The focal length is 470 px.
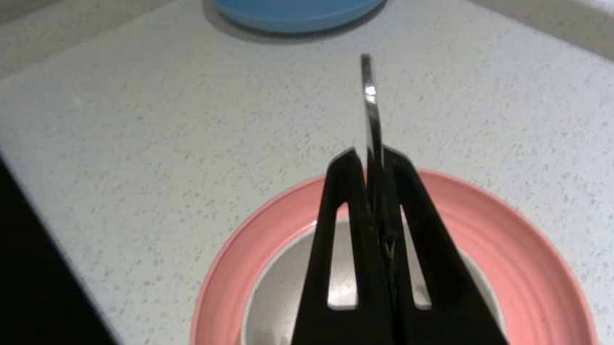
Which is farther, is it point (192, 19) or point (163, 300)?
point (192, 19)

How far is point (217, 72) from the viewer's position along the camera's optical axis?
17.05 inches

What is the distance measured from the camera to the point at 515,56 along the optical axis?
40.9cm

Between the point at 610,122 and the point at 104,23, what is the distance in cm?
48.0

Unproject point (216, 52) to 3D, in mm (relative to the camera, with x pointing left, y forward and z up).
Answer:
(86, 455, 114)

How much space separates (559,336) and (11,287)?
31.3 centimetres

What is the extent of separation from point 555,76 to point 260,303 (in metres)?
0.312

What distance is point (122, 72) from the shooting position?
1.462 ft

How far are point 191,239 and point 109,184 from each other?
0.087m

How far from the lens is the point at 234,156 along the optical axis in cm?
35.8

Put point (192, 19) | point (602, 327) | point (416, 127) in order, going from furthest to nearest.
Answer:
point (192, 19), point (416, 127), point (602, 327)

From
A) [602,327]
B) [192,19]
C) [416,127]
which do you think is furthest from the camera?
[192,19]

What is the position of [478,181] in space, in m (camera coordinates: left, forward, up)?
(-0.119, 0.322, -0.006)

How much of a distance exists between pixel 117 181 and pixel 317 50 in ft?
0.694

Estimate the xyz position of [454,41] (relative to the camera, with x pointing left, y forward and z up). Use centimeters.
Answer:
(-13.6, 43.0, 12.1)

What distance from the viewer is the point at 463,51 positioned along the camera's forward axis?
16.52 inches

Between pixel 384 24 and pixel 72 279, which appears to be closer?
pixel 72 279

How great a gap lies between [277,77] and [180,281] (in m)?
0.205

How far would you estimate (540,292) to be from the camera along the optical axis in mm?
241

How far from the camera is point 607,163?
12.69 inches

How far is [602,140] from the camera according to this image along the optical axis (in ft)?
1.105

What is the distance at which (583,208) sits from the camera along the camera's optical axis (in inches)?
11.81

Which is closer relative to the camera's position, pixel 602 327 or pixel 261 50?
pixel 602 327
